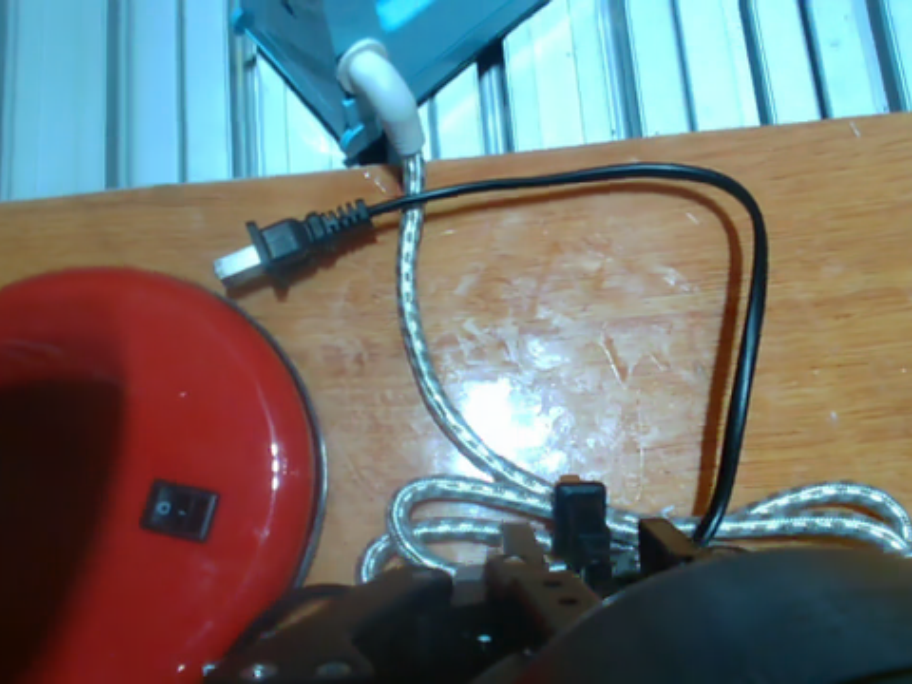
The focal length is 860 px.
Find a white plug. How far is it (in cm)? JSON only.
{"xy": [371, 78], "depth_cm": 26.2}
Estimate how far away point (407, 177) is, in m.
0.29
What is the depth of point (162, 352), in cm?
26.3
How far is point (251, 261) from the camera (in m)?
0.27
